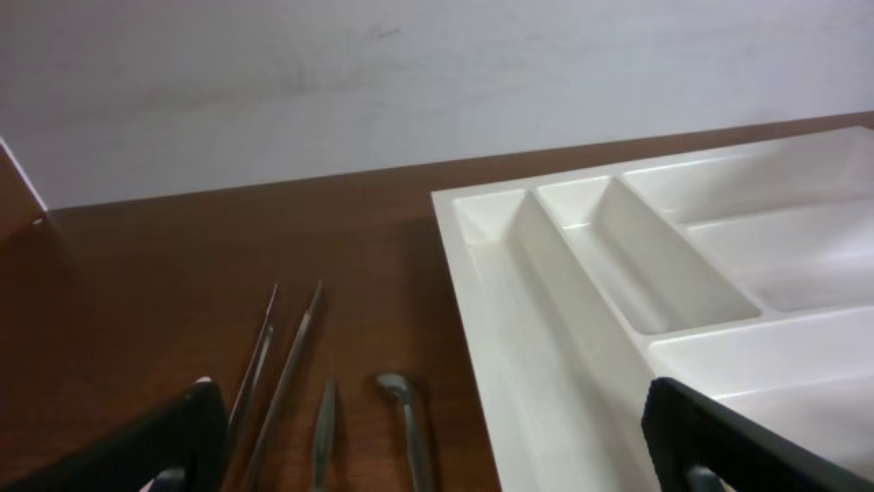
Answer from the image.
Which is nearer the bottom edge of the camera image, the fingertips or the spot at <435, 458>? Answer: The spot at <435, 458> is nearer the bottom of the camera image than the fingertips.
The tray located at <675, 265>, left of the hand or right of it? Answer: Right for the tray located at <675, 265>.
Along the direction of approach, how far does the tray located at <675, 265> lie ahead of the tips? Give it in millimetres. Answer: Roughly 224 millimetres ahead of the tips.
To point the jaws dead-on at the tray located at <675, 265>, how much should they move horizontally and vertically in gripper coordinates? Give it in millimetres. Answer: Shift 180 millimetres to the right and 88 millimetres down.
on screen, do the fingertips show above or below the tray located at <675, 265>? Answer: In the picture, the fingertips are below the tray located at <675, 265>.
